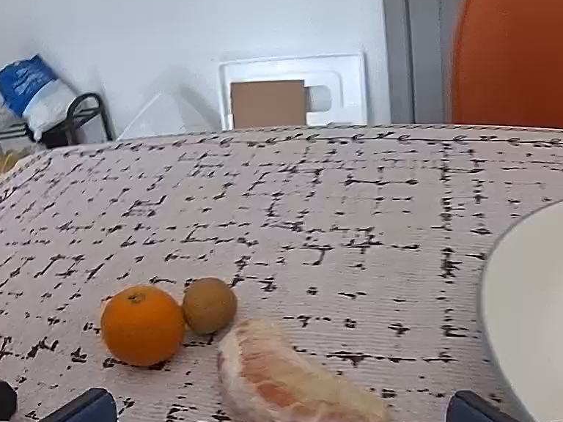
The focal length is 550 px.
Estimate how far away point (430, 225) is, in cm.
31.1
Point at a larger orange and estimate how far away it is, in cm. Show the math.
Position in the image: (140, 320)
Edge pixels: (103, 339), (182, 312)
Apparent size = √((182 − 103)² + (339 − 312)²) = 83 px
Real size ≈ 3.8 cm
Depth = focal length × real size / apparent size = 550 × 3.8 / 83 = 25.2 cm
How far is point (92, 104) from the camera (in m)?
1.863
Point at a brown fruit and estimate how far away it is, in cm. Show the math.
Position in the image: (210, 300)
Edge pixels: (182, 306), (237, 306)
Apparent size = 237 − 182 = 55 px
Real size ≈ 2.6 cm
Depth = focal length × real size / apparent size = 550 × 2.6 / 55 = 26.0 cm
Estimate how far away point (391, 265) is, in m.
0.285
